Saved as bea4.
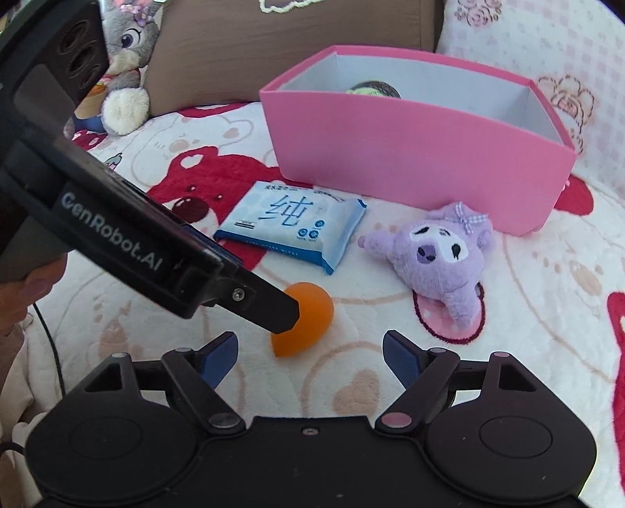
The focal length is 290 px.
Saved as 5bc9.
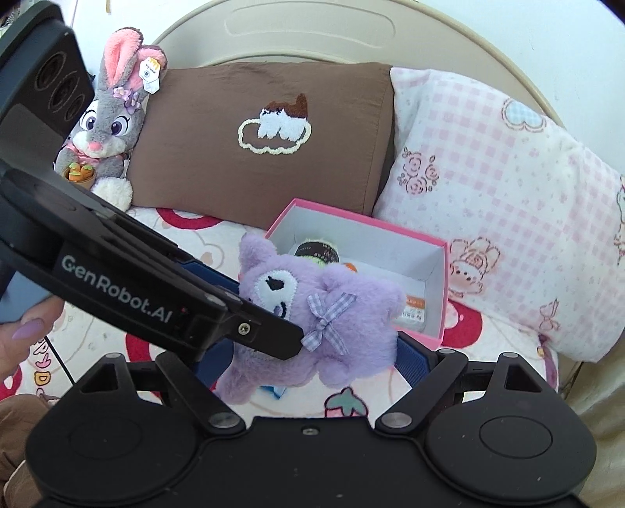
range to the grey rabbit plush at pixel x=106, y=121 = 488 mm
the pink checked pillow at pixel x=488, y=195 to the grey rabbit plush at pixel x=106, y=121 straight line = 803 mm
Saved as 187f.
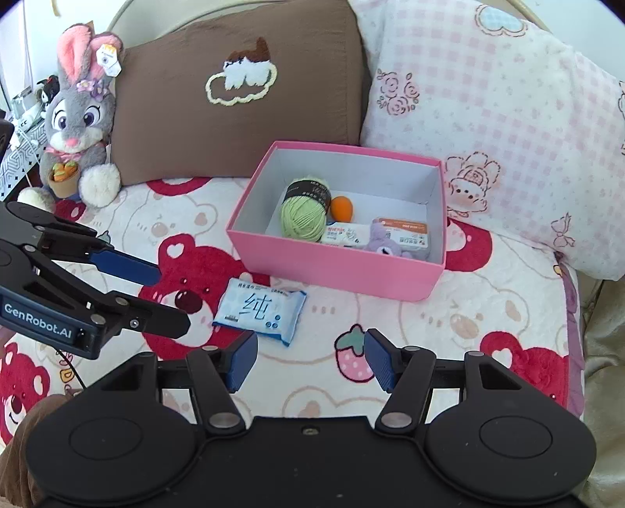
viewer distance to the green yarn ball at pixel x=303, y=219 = 429 mm
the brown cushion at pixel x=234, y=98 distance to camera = 435 mm
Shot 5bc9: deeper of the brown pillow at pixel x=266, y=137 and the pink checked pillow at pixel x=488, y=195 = The brown pillow
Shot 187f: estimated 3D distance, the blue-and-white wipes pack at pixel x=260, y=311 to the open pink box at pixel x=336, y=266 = 127 mm
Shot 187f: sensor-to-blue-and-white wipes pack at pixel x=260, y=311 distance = 411 mm
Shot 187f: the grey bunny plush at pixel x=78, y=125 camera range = 453 mm
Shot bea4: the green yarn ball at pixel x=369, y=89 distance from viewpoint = 280 mm
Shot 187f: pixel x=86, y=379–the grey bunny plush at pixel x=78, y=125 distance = 554 mm
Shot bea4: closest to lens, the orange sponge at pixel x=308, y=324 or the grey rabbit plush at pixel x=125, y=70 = The orange sponge
